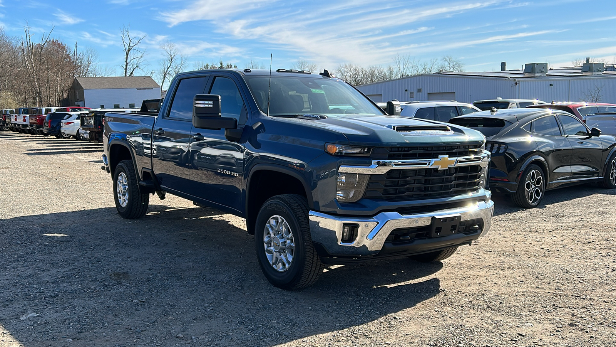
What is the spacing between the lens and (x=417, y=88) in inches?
1741

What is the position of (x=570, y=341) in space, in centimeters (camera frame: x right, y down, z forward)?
(182, 116, 372)

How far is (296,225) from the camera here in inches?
177

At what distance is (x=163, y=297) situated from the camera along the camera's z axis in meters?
4.69

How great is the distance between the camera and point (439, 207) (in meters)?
4.57

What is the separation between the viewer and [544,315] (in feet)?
13.8

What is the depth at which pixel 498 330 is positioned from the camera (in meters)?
3.94

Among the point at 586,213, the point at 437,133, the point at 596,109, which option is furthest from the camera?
the point at 596,109

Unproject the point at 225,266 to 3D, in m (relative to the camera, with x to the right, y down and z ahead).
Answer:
(-0.87, 0.98, 5.62)

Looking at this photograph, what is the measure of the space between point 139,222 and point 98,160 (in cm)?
1074

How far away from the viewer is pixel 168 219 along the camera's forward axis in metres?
8.00

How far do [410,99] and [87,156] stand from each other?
30.9m

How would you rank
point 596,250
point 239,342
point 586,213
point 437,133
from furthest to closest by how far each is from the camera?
point 586,213 > point 596,250 > point 437,133 > point 239,342

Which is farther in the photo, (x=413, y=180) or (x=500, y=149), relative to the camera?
(x=500, y=149)

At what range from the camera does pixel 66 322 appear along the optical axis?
412 centimetres

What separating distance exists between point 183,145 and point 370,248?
2922 mm

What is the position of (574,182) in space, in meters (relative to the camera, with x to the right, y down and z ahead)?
(4.74, 0.17, 9.56)

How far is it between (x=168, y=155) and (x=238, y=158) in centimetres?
167

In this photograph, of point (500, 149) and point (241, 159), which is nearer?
point (241, 159)

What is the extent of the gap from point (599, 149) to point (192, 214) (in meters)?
7.47

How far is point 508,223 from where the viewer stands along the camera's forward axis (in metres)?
7.55

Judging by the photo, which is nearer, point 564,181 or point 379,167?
point 379,167

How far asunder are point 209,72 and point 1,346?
3.63 m
